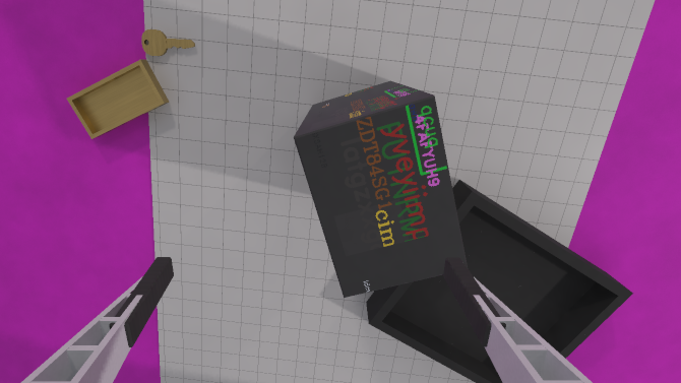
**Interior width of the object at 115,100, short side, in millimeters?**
30 millimetres.

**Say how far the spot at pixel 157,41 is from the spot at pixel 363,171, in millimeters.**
232 millimetres.

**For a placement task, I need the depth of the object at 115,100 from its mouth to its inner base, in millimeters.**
8 millimetres.

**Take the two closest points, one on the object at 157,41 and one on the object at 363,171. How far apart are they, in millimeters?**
103 millimetres.

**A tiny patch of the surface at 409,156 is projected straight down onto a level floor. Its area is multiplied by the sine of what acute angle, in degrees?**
90°.

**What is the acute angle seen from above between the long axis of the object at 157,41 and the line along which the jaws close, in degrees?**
2°.

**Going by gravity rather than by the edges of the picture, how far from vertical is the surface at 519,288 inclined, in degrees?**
90°.

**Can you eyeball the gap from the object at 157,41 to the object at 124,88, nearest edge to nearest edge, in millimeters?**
5 millimetres.

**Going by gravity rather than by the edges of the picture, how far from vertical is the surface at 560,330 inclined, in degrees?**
0°.

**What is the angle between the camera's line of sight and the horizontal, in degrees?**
74°.

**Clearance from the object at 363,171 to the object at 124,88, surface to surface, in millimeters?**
120 millimetres.

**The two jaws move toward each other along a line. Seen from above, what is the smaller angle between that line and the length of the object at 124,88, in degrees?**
25°.

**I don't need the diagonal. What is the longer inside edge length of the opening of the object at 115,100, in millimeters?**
66 millimetres.

